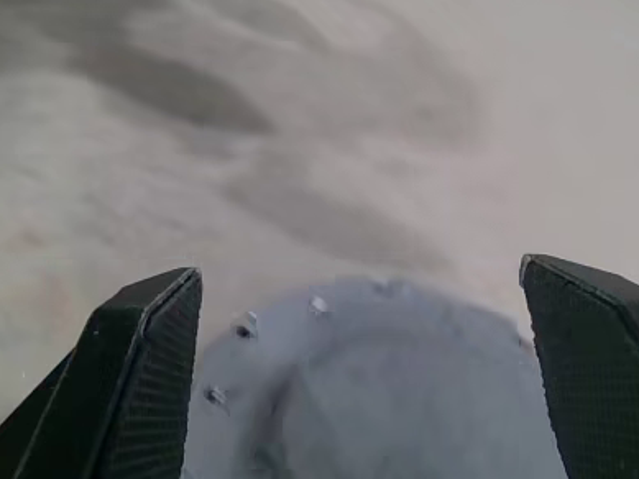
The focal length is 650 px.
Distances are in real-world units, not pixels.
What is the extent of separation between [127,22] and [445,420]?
186 mm

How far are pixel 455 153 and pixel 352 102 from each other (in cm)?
4.1

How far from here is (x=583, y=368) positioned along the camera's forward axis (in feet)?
0.277

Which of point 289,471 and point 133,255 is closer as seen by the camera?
point 289,471

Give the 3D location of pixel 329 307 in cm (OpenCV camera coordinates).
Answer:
(0.2, 1.4, 13.6)

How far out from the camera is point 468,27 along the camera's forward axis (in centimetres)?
28.9

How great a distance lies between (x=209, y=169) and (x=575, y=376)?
131 millimetres

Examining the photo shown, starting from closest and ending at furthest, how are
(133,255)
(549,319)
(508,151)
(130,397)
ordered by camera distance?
1. (130,397)
2. (549,319)
3. (133,255)
4. (508,151)

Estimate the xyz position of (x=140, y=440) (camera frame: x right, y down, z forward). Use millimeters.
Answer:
(-20, 22, 71)

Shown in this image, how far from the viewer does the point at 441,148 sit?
8.86 inches

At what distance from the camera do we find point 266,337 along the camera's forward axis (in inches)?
4.98

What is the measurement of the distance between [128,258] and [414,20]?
180 millimetres

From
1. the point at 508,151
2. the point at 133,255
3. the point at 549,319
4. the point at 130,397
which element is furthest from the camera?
the point at 508,151

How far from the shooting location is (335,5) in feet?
0.902

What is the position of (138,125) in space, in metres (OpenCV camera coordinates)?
(-0.056, -0.035, 0.199)

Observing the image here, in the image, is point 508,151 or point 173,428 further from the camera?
point 508,151

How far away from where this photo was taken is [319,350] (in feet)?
0.414

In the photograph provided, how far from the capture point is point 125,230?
0.170m

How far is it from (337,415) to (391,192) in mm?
99

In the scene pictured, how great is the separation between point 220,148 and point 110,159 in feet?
0.110

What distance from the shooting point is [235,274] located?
169mm

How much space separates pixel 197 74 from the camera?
0.729 ft
